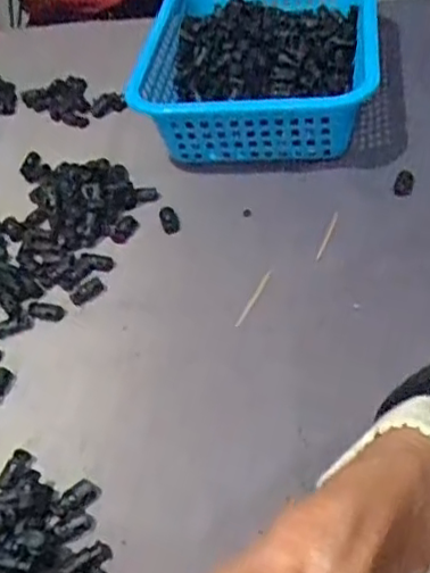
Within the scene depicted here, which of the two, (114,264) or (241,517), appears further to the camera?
(114,264)

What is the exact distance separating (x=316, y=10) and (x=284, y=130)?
25.2 centimetres

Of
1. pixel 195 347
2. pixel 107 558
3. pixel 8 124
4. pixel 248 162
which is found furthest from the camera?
pixel 8 124

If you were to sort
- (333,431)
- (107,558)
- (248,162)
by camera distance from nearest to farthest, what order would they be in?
1. (107,558)
2. (333,431)
3. (248,162)

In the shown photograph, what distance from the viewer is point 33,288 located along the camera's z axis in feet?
1.922

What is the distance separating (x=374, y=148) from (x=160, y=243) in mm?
225

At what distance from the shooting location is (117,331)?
54.5cm

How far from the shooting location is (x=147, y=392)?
499 millimetres

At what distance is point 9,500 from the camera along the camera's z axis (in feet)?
1.430

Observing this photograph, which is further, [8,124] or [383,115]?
[8,124]

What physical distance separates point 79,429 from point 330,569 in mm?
336

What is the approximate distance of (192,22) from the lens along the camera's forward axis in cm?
73.2

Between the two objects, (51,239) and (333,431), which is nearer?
(333,431)

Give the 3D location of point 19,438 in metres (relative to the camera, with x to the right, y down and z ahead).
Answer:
(-0.131, 0.102, 0.484)

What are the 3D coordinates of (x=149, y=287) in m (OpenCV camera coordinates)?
(-0.052, 0.001, 0.573)

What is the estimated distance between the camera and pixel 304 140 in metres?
0.639

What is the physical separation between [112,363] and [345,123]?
0.961 ft

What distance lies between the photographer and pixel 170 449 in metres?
0.460

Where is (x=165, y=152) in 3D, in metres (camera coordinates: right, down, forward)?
(-0.047, -0.127, 0.687)

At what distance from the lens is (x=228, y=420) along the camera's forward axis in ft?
1.573

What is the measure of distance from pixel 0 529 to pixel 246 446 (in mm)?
156

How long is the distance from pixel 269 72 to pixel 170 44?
0.333 ft

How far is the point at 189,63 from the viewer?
722mm
